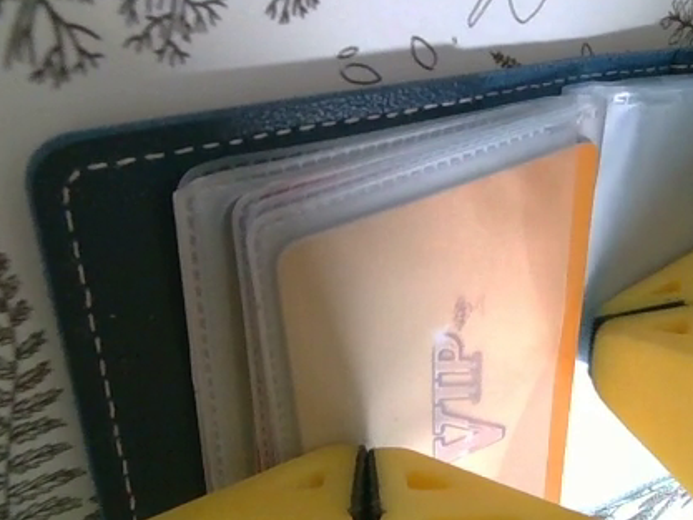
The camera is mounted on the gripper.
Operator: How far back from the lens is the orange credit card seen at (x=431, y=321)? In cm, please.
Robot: About 9.4 cm.
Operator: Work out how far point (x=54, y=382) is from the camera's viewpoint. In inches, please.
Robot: About 3.0 in.
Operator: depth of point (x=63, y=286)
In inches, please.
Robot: About 2.7 in.
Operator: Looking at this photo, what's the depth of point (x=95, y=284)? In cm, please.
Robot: About 7.0 cm.
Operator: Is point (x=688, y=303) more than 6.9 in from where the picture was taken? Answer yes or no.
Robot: No.
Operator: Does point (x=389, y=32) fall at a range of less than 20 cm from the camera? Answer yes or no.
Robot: Yes.
